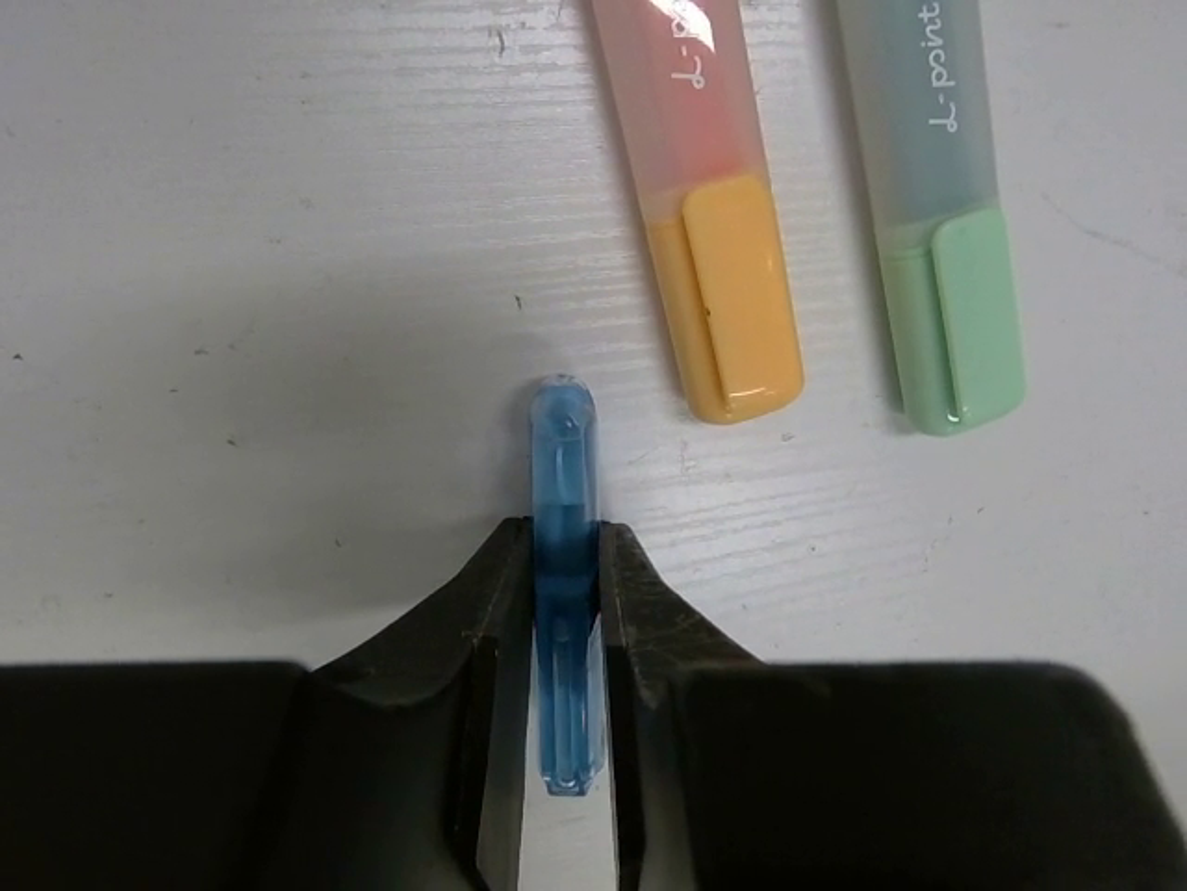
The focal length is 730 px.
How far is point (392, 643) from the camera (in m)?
0.084
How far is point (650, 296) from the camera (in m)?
0.139
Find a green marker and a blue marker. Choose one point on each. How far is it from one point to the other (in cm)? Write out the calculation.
Green marker: pixel (913, 51), depth: about 12.1 cm
Blue marker: pixel (566, 626), depth: about 13.8 cm
Difference in the image plane: about 11.7 cm
Depth difference = 13.8 - 12.1 = 1.7 cm
Straight-line distance = sqrt(difference in the image plane^2 + depth difference^2) = sqrt(11.7^2 + 1.7^2) = 11.8 cm
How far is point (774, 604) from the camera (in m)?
0.168
